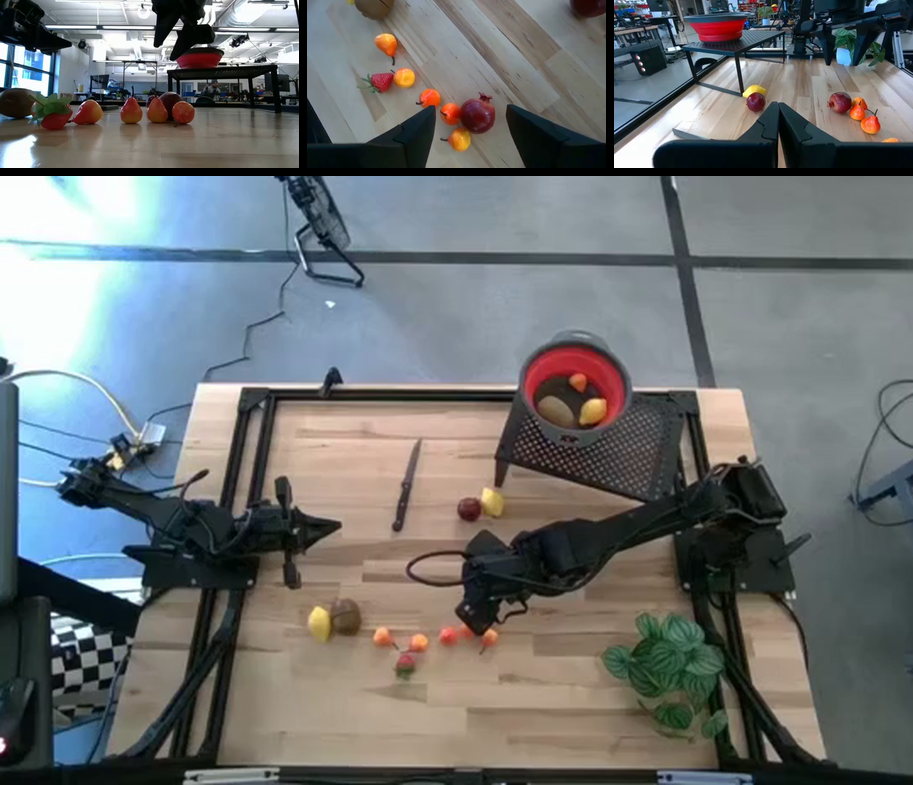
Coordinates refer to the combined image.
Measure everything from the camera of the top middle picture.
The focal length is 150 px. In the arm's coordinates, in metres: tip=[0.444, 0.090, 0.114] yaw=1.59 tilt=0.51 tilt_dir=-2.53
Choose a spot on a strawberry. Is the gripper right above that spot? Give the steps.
Strawberry: at (381, 81)
Where the gripper would land: (489, 102)
Gap right in the picture ≈ -0.167 m
Gap up in the picture ≈ 0.030 m
Picture right, in the arm's axes = (cos(yaw), sin(yaw)) = (cos(1.59), sin(1.59)) = (-0.019, 1.000)
Picture up, in the arm's axes = (-sin(yaw), cos(yaw)) = (-1.000, -0.019)
Move = gap right × picture right + gap up × picture up = -0.167 × (-0.019, 1.000) + 0.030 × (-1.000, -0.019) = (-0.027, -0.168) m
New position = tip + move = (0.444, 0.090) + (-0.027, -0.168) = (0.417, -0.078) m
Length of the move = √((-0.027)² + (-0.168)²) = 0.170 m
Lined up (within 0.02 m)? 0.170 ≥ 0.02, so no
